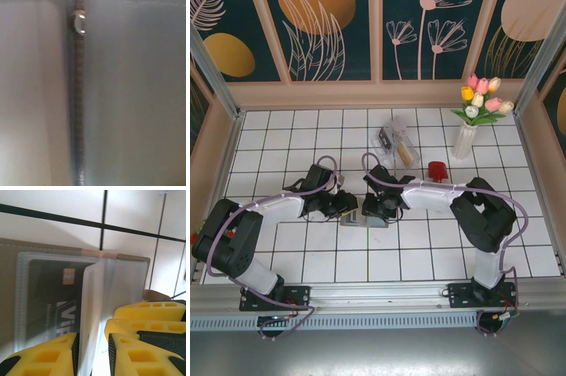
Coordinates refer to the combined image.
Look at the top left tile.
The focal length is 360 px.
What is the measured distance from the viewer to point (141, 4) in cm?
7.6

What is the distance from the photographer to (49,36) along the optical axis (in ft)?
0.286

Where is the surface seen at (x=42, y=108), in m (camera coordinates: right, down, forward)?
(-0.013, 0.004, 0.094)

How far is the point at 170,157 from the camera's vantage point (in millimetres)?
86

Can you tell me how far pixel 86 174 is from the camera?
0.322 ft

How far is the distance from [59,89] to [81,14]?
0.020m

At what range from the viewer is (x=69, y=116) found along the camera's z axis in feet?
0.314

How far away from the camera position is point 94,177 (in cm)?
9.7

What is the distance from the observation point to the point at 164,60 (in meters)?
0.078

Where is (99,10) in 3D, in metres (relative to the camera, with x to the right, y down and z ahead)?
(0.001, -0.019, 0.081)

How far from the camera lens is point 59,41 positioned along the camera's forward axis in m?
0.088

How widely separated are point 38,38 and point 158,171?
4.4cm

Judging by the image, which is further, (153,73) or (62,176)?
(62,176)

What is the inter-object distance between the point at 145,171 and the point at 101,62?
2.9 cm

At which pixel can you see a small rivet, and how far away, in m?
[78, 21], 0.087 m

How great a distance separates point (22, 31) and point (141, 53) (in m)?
0.029
